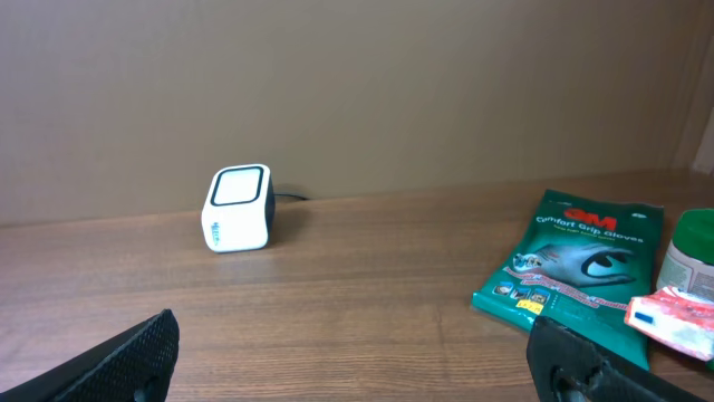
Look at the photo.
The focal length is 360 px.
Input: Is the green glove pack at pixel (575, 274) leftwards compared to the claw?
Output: no
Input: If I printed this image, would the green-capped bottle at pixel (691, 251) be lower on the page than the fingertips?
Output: no
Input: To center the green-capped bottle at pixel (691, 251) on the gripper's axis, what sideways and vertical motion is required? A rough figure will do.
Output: right 29 cm, down 10 cm
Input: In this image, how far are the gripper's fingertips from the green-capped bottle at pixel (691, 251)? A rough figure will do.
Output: 36 cm
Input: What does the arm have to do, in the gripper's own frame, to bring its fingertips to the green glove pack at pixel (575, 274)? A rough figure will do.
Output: right 23 cm, down 15 cm, forward 24 cm
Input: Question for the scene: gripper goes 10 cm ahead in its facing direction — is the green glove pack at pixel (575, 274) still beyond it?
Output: yes
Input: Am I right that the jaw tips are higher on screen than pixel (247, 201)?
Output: no
